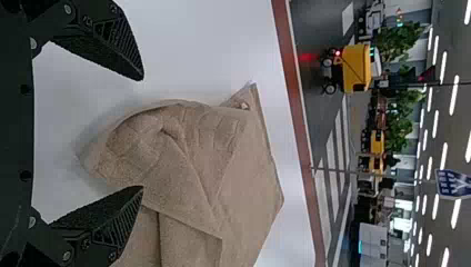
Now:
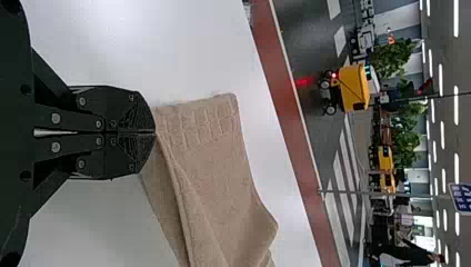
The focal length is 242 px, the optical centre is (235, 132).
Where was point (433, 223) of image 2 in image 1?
[413, 207]
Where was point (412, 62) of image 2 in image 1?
[417, 48]
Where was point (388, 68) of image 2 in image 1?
[392, 52]
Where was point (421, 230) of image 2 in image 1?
[400, 213]
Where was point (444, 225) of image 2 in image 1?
[423, 209]
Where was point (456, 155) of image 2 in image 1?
[445, 144]
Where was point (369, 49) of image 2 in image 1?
[376, 30]
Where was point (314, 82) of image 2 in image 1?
[317, 60]
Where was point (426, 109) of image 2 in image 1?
[423, 97]
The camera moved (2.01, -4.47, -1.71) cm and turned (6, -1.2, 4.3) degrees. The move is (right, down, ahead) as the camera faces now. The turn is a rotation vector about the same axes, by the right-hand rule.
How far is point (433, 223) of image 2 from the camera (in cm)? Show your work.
Same point in image 1: (413, 207)
Lens distortion: small
Corrected for the turn = (413, 207) rotated by (-6, 1.2, -4.3) degrees = (434, 223)
Parallax in x = 434 - 433 = 1 px, too small to triangulate
Depth by eye ~ 758.6 cm
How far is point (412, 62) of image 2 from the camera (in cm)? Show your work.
Same point in image 1: (417, 48)
Lens distortion: small
Corrected for the turn = (417, 48) rotated by (-6, 1.2, -4.3) degrees = (413, 61)
Parallax in x = 413 - 412 = 1 px, too small to triangulate
Depth by eye ~ 792.2 cm
